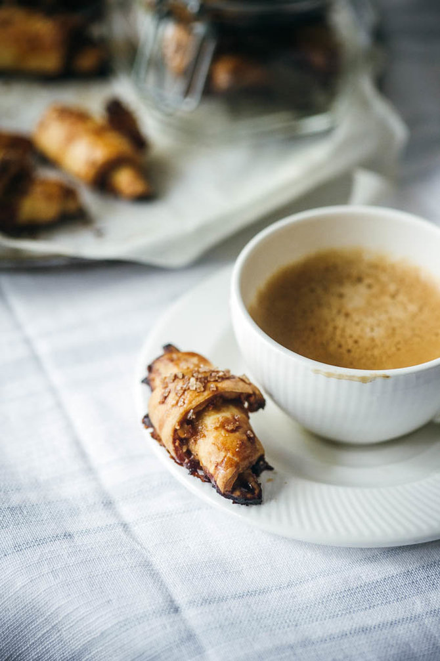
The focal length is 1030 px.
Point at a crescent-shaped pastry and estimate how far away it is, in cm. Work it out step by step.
Location: (207, 422)
Edge pixels: (163, 348), (259, 503)
Apparent size = sqrt((259 - 163)**2 + (503 - 348)**2) = 182 px
Real size ~ 6.0 cm
Depth = focal length * real size / apparent size = 1030 * 6.0 / 182 = 34.0 cm
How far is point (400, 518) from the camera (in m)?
0.32
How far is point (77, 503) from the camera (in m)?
0.36
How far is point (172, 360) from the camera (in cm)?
36.2
